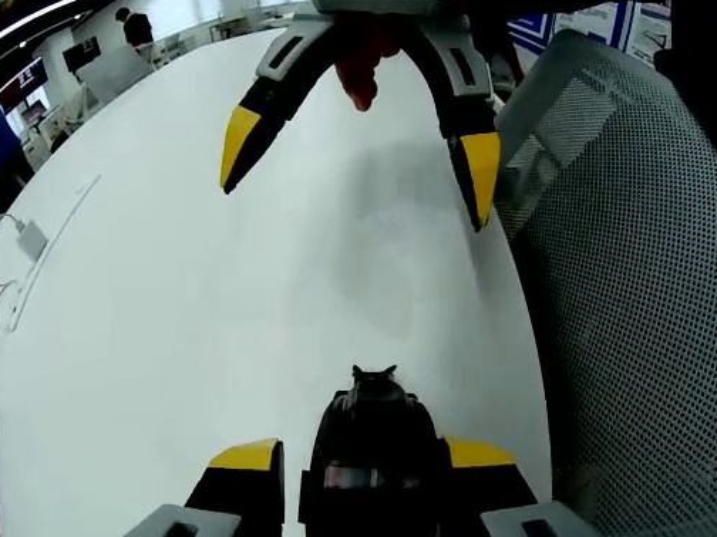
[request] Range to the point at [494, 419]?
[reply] About 150 millimeters
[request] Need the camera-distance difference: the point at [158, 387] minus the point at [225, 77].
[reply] About -435 millimeters
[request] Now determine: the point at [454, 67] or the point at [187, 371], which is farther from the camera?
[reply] The point at [187, 371]
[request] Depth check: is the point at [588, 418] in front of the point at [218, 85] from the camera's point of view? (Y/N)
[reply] Y
